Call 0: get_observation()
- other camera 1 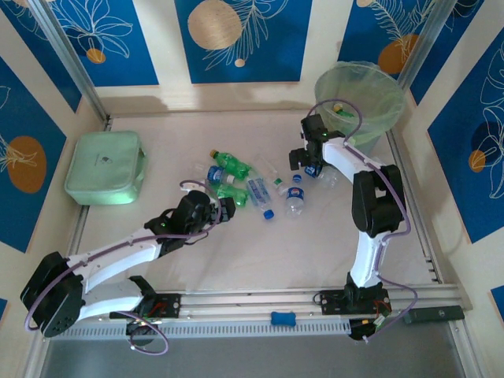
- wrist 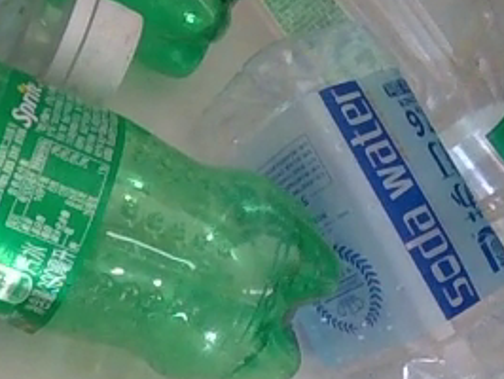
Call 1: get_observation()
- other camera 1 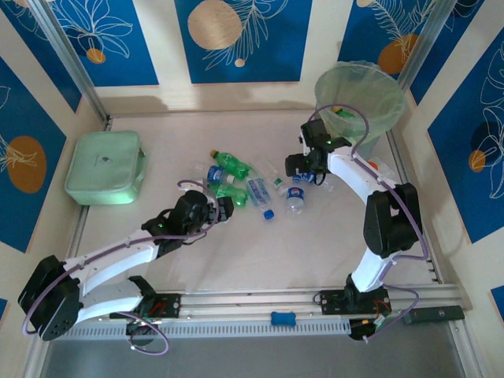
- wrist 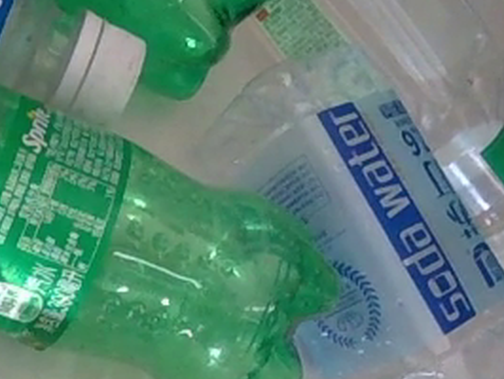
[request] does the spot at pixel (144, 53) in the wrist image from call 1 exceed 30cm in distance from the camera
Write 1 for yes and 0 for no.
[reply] 0
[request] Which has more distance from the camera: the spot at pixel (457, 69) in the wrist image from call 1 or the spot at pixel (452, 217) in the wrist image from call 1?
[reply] spot at pixel (457, 69) in the wrist image from call 1
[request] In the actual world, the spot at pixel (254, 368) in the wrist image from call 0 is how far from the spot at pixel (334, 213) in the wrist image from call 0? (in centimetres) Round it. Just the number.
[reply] 5
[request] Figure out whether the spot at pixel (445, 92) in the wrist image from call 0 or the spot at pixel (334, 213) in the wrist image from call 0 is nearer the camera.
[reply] spot at pixel (334, 213) in the wrist image from call 0
